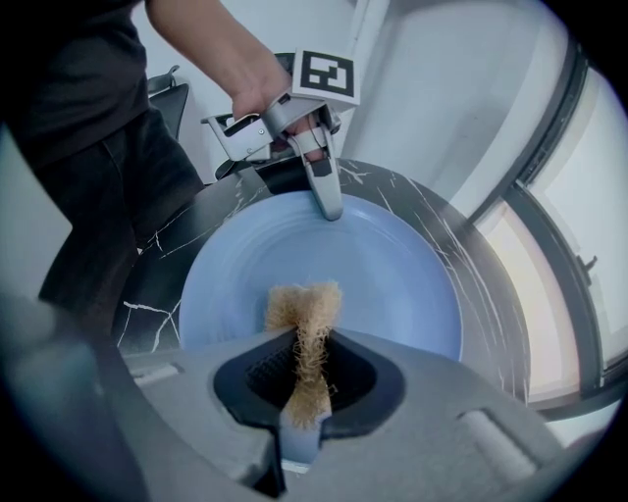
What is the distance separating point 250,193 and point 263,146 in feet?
0.328

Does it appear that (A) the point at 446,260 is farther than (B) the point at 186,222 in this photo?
Yes

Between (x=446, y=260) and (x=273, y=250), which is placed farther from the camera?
(x=446, y=260)

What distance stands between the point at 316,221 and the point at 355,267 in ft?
0.251

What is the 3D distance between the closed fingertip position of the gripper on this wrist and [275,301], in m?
0.030

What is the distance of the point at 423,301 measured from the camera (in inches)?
5.46

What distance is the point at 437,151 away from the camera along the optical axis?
381mm

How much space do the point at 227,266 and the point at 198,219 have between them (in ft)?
0.338

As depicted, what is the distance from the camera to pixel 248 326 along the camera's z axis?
0.356ft

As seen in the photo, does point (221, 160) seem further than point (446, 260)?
Yes

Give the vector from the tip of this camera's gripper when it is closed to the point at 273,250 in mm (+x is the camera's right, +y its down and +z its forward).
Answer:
(-36, -53, 45)

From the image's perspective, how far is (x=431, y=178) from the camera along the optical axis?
1.412 feet

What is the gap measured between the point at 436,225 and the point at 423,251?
167 mm

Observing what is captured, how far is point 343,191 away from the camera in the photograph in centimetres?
26.1

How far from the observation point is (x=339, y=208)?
0.579ft

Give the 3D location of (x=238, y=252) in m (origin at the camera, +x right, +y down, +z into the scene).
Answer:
(-0.073, 0.002, 0.134)

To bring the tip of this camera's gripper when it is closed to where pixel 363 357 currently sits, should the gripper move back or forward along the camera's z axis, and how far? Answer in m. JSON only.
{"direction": "back", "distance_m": 0.046}

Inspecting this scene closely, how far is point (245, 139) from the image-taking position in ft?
0.392

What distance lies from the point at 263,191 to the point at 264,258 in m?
0.129

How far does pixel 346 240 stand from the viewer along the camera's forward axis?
0.587 feet

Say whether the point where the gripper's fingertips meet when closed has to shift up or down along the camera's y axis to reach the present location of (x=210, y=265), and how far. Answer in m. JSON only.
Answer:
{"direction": "up", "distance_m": 0.040}

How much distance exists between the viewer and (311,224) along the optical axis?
0.600 feet

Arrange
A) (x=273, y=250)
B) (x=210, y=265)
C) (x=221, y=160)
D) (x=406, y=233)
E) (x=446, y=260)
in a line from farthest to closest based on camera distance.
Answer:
(x=221, y=160)
(x=446, y=260)
(x=406, y=233)
(x=273, y=250)
(x=210, y=265)

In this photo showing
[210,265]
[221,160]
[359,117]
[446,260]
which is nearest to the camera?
[210,265]

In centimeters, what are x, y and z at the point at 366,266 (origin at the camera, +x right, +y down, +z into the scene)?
(5.9, 1.8, 16.2)

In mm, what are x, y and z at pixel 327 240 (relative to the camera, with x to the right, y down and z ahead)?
(16, -11, 174)

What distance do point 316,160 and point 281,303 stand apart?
0.142 meters
